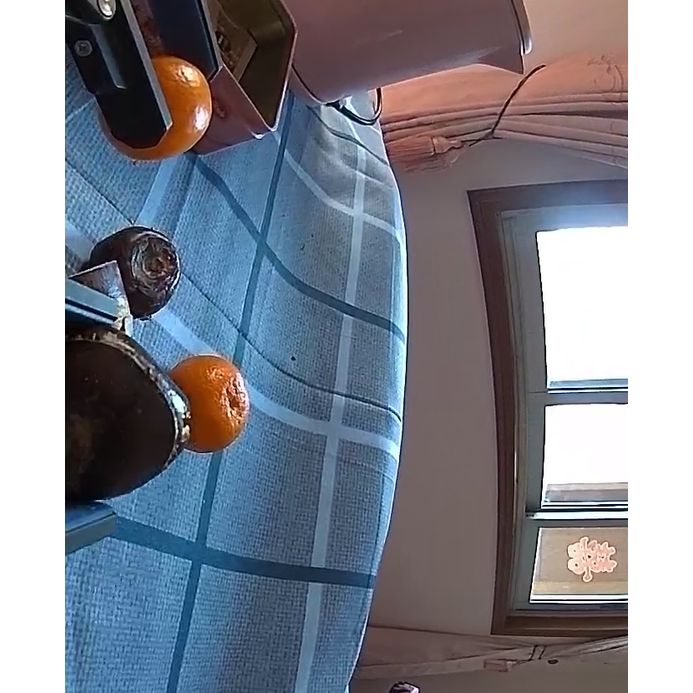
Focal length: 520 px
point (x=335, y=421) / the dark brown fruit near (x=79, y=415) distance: 28 cm
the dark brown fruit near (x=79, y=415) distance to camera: 10 cm
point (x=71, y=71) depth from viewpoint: 19 cm
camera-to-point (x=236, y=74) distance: 33 cm
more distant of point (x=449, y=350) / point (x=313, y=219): Point (x=449, y=350)
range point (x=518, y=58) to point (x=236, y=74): 25 cm
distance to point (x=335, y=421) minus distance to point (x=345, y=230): -8 cm
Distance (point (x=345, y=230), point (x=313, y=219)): 3 cm
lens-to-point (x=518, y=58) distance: 39 cm
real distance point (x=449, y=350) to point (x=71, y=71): 129 cm
